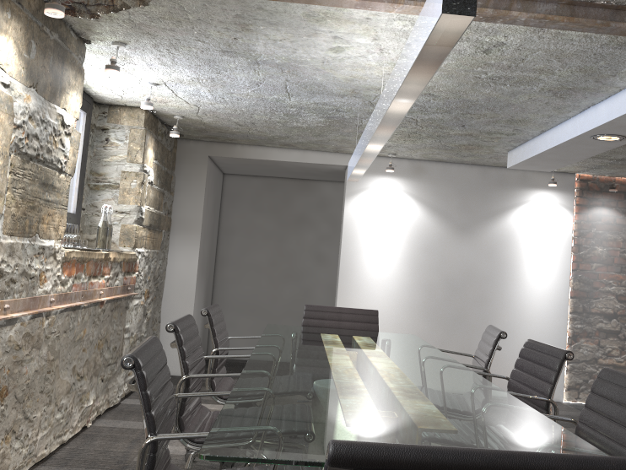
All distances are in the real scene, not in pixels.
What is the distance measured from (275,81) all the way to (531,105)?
5.09 feet

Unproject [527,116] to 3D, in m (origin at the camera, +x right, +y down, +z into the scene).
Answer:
(1.38, -0.76, 4.72)

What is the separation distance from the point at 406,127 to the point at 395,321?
84.5 inches

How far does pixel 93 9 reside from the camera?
11.2 ft

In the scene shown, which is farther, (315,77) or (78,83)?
(315,77)

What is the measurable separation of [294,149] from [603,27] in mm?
4420

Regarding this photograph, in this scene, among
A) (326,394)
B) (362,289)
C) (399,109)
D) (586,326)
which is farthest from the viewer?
(362,289)

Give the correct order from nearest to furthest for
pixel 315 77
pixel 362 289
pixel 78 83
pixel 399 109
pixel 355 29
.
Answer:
1. pixel 399 109
2. pixel 355 29
3. pixel 78 83
4. pixel 315 77
5. pixel 362 289

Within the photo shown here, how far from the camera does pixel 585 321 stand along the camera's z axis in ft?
21.3

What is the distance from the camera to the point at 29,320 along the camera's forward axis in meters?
3.47

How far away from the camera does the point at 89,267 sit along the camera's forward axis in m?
4.33

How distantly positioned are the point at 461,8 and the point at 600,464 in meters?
0.91

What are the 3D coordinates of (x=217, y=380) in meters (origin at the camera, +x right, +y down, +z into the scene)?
(-0.47, 0.72, 3.79)

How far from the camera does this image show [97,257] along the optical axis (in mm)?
4454

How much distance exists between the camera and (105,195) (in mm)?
5548

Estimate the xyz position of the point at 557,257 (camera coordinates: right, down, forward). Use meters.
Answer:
(2.31, 0.22, 6.96)

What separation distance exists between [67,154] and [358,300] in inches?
145

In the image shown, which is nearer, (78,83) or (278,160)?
(78,83)

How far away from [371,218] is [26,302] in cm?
404

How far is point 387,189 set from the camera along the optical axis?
696 centimetres

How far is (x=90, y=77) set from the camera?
4.74m

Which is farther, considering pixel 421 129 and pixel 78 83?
pixel 421 129

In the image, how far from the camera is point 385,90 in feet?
8.58
